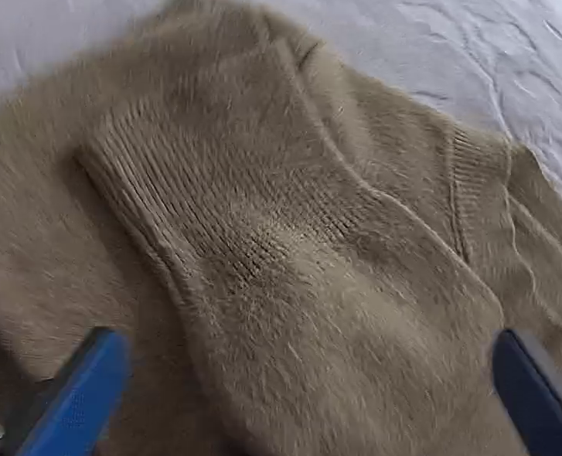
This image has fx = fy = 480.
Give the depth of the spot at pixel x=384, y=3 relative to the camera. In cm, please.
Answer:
Maybe 22.3 cm.
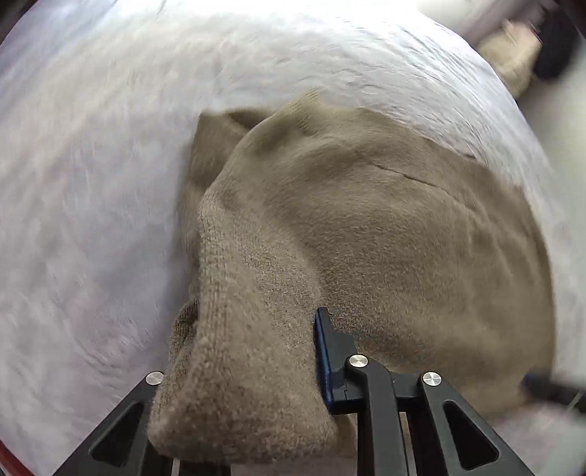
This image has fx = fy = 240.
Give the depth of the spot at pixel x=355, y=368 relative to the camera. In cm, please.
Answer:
Maybe 7.4 cm.
